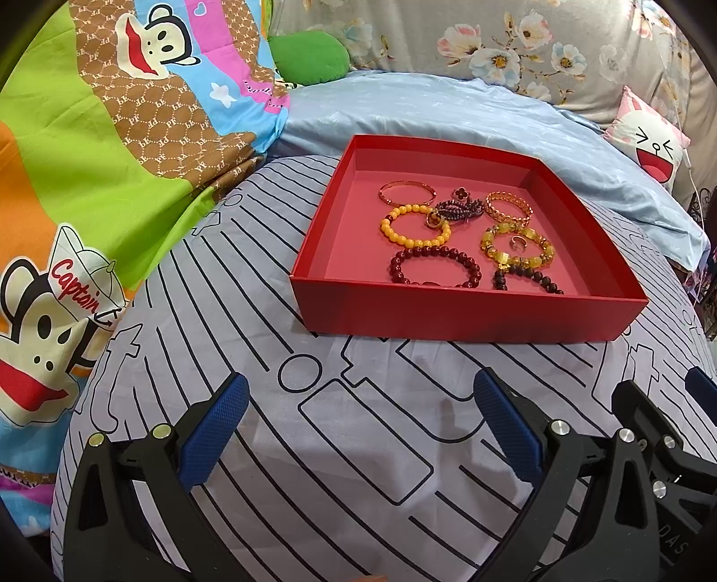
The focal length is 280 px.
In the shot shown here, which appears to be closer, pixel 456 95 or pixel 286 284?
pixel 286 284

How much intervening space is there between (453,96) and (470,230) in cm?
64.3

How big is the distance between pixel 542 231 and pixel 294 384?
0.275m

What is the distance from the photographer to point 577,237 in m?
0.206

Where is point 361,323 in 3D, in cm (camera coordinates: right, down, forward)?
(0.2, 1.8, 15.6)

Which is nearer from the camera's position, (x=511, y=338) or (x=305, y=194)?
(x=511, y=338)

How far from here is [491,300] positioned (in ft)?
0.421

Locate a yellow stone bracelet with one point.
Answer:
(518, 246)

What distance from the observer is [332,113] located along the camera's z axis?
1.357 ft

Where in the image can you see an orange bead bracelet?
(415, 226)

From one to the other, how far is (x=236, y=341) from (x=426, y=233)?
177 millimetres

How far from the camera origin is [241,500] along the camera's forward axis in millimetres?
102

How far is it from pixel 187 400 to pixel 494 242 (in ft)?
0.890

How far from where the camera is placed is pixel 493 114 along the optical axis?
0.490m

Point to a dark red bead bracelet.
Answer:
(434, 266)

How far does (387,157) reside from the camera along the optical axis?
306 millimetres

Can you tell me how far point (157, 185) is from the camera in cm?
25.2

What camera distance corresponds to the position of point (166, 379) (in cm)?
14.5

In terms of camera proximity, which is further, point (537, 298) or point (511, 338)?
point (511, 338)

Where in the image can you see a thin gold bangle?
(407, 193)

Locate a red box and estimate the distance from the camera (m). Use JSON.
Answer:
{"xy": [466, 311], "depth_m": 0.137}

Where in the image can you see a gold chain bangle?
(509, 206)

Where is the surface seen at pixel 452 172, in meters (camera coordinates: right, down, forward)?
(0.117, -0.148, 0.308)
